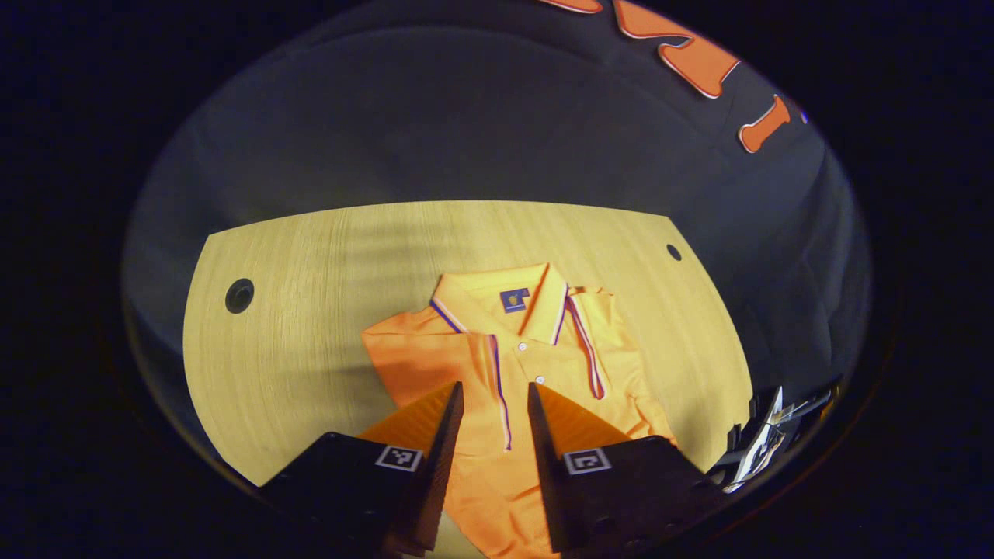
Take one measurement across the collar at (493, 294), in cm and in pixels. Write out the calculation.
Physical size ≈ 16.6 cm
Edge pixels: (437, 287), (564, 305)
Size in pixels = √((564 − 437)² + (305 − 287)²) = 128 px
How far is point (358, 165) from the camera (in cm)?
26.2
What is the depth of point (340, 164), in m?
0.249
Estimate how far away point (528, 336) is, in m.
0.286
